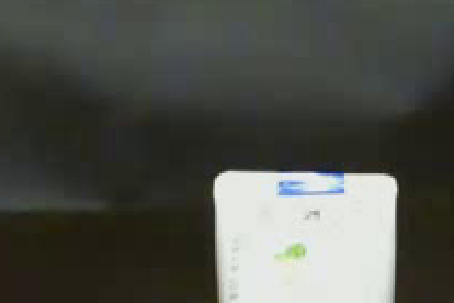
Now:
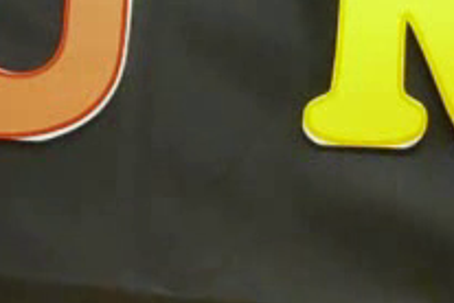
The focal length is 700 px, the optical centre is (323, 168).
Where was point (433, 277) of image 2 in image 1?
[68, 155]
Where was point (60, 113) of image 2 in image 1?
out of view
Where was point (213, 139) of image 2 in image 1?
out of view
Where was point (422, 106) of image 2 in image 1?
out of view
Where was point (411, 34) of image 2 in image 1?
out of view
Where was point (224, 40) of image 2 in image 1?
out of view
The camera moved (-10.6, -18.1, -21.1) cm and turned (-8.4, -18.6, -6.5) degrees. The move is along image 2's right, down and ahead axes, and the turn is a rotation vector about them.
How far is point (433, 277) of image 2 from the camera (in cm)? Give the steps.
Same point in image 1: (68, 155)
Lens distortion: too large to triangulate
Depth ≈ 59.8 cm
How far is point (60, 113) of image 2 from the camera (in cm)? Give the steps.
Same point in image 1: out of view, so can't triangulate
Depth ≈ 59.0 cm
